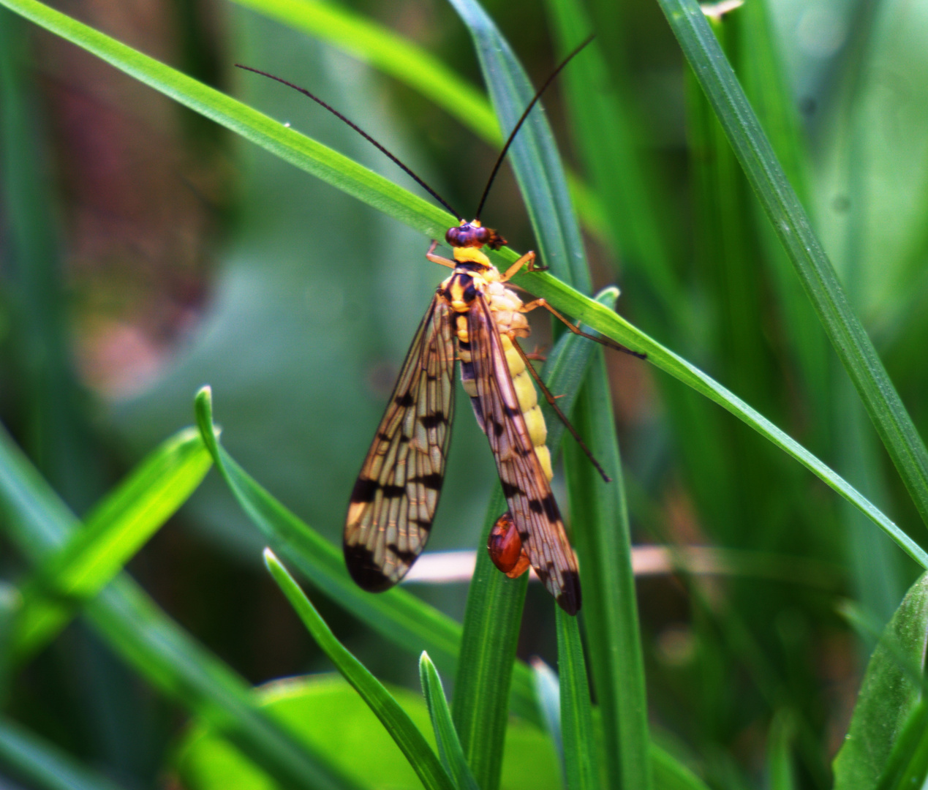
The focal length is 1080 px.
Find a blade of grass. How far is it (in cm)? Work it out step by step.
Location: (335, 579)
Opposite edges: (196, 409), (535, 718)
Size in the image = sqrt((535 - 196)^2 + (718 - 409)^2) = 459 px
True size ≈ 1.9 cm
Distance from the camera = focal length * true size / size in the image = 1080 * 1.9 / 459 = 4.5 cm
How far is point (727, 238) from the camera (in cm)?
5.3
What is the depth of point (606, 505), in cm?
4.0
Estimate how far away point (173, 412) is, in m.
0.066
